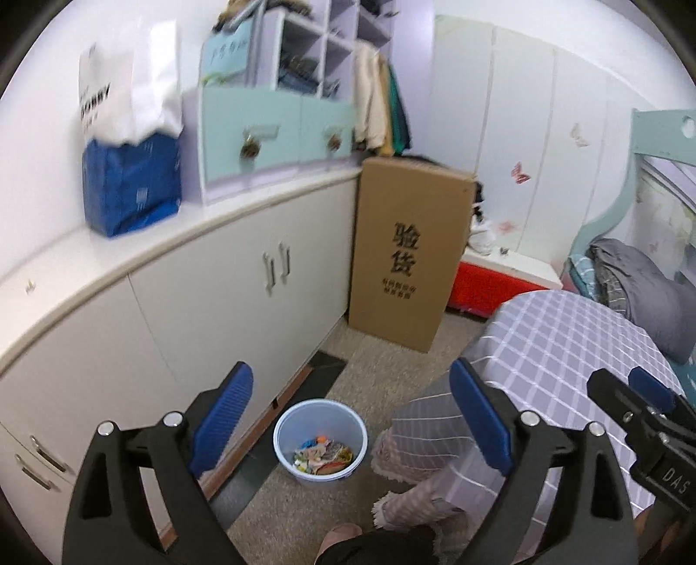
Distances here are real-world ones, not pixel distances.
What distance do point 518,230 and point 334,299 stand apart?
121.5cm

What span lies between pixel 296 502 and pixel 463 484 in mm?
695

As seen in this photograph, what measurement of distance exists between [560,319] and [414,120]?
54.63 inches

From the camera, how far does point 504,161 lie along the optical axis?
1249 millimetres

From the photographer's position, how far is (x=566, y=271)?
130.1 cm

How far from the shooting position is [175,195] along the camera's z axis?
0.525 metres

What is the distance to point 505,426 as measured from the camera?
0.066 meters

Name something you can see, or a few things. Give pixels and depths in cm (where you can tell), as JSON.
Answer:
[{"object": "red box", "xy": [492, 287], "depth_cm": 131.7}, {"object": "bed", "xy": [644, 278]}, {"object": "pale blue trash bin", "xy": [321, 440], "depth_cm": 78.1}, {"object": "blue bag", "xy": [131, 187], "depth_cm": 37.5}, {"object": "tall cardboard box", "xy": [405, 261], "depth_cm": 107.7}]

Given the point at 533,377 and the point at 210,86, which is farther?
the point at 210,86

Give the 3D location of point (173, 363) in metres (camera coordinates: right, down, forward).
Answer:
(-0.362, 0.149, 0.447)

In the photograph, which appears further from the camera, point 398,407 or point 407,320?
point 407,320

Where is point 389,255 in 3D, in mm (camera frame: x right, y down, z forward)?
(163, -143, 1094)

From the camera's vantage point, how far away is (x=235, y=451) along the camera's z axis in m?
0.727

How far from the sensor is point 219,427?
7.7 cm

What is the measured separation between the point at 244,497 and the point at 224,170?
966 millimetres

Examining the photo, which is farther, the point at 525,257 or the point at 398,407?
the point at 525,257

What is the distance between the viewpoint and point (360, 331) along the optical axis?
136.2 centimetres

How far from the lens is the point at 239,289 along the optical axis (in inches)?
23.52
